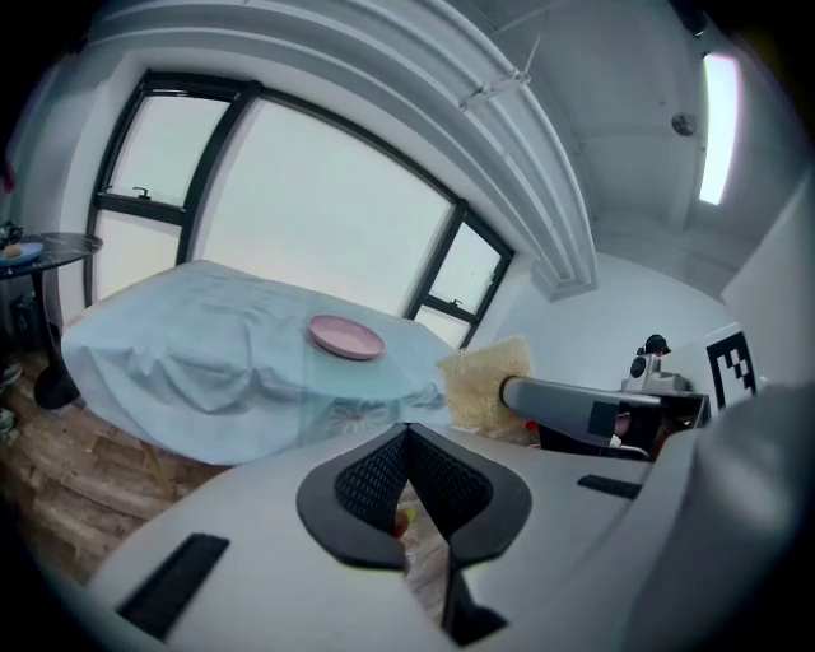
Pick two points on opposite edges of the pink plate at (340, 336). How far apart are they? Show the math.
True size: about 24.2 cm
Edges: (309, 326), (383, 351)
Apparent size = sqrt((383 - 309)^2 + (351 - 326)^2) = 78 px
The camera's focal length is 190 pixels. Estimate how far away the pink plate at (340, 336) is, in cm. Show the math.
Depth = focal length * true size / apparent size = 190 * 24.2 / 78 = 58.9 cm
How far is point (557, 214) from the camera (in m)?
1.167
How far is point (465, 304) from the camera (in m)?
1.905
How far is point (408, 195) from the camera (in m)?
1.245
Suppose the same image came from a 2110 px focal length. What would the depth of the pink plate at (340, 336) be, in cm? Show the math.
Depth = focal length * true size / apparent size = 2110 * 24.2 / 78 = 654.6 cm
